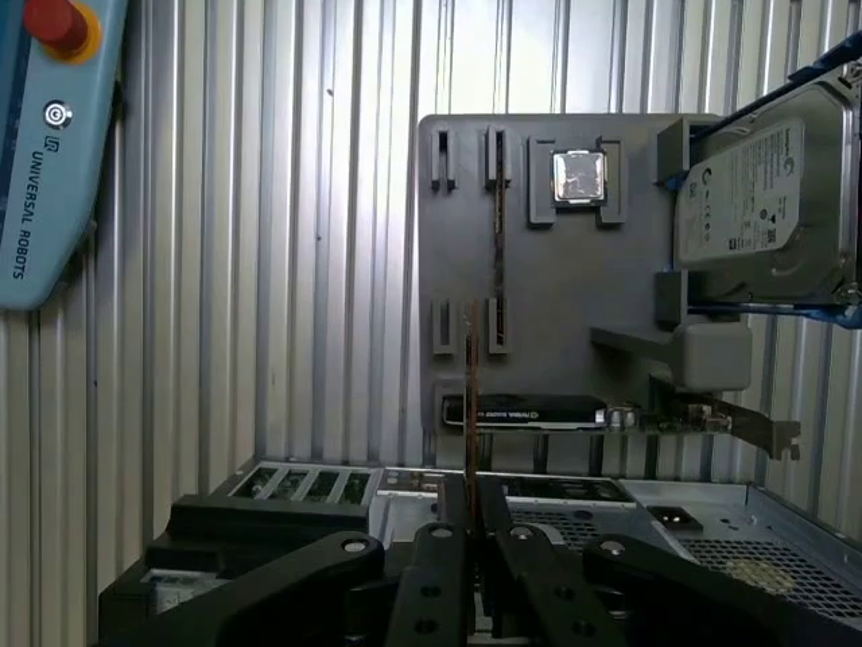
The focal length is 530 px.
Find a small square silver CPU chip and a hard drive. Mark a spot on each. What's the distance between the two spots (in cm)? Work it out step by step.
Small square silver CPU chip: pixel (578, 177), depth ≈ 33.9 cm
Hard drive: pixel (763, 202), depth ≈ 25.9 cm
Difference across the image ≈ 7.7 cm
Depth difference = 33.9 − 25.9 = 8.0 cm
Straight-line distance = √(difference across the image² + depth difference²) = √(7.7² + 8.0²) = 11.1 cm
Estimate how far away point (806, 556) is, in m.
0.293
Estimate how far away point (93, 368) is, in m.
0.366
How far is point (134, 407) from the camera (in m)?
0.366
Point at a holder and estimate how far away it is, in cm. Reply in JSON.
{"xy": [539, 268], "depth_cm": 35.4}
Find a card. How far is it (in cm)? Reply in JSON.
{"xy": [539, 413], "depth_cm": 29.1}
